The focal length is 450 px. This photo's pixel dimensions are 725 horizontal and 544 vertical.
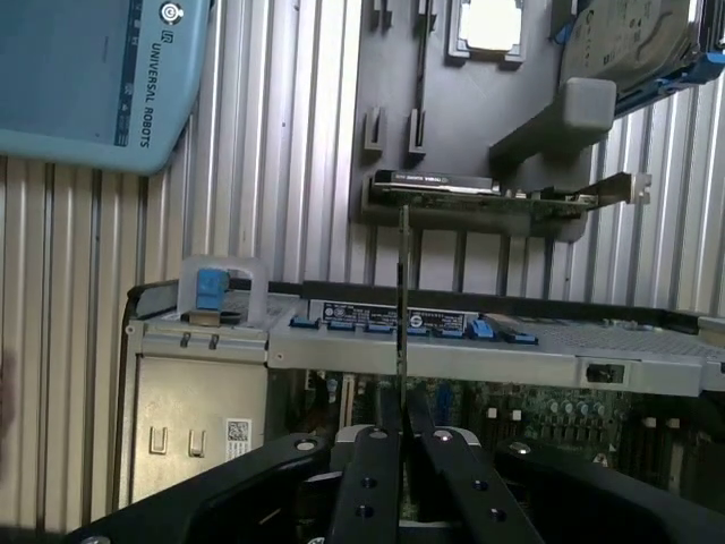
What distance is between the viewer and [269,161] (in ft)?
1.26

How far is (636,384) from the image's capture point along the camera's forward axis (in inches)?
8.99

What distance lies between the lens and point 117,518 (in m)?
0.07

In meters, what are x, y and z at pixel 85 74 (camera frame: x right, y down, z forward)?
(-0.215, -0.158, 0.343)

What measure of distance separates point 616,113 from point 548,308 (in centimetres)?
15.9

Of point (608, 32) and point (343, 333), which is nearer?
point (343, 333)

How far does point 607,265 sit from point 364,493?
1.281ft

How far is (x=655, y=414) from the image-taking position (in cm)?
38.0

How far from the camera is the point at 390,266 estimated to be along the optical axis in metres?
0.39

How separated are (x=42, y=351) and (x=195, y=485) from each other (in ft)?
1.28

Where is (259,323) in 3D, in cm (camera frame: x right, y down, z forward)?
(-5.5, 2.5, 24.1)

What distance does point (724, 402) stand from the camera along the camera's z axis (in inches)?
13.51

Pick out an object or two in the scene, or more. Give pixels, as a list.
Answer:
- ram (404, 294)

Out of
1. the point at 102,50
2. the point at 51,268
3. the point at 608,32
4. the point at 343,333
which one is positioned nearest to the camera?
the point at 343,333

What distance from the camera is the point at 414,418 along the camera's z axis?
12.5 cm

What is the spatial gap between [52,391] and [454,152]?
407mm

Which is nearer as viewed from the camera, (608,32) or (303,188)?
(608,32)

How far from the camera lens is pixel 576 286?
400 millimetres
